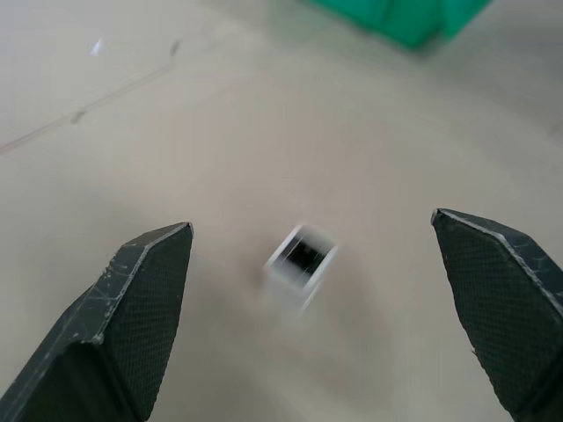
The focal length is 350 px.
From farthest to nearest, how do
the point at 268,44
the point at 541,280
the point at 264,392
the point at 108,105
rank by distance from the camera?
the point at 268,44 → the point at 108,105 → the point at 264,392 → the point at 541,280

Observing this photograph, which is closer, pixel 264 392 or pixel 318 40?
pixel 264 392

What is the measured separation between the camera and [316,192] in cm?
16.3

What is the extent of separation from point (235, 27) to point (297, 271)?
20.6 centimetres

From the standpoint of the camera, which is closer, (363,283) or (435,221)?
(435,221)

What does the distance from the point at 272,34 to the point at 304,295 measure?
0.667 feet

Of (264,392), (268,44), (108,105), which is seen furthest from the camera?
(268,44)

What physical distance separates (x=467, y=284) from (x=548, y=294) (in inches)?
0.94

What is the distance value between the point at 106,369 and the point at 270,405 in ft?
0.204

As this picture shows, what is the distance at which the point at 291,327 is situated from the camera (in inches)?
4.84

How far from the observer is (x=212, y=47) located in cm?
23.3

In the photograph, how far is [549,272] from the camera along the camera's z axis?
0.208ft

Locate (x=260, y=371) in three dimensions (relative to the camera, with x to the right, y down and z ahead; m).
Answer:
(-0.007, 0.051, 0.112)

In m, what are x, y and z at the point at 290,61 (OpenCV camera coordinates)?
(0.006, -0.100, 0.231)

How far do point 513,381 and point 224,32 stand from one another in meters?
0.255

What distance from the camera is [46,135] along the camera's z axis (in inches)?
7.00

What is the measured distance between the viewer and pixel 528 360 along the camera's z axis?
0.208ft

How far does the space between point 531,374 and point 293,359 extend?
0.232 feet

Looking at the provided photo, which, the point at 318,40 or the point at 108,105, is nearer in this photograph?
the point at 108,105

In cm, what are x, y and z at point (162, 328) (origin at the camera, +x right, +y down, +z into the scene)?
(-2.7, 2.6, 7.7)

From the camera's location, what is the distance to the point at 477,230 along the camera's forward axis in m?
0.079

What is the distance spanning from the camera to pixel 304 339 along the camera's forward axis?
0.396 feet

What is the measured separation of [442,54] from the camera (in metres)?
0.246
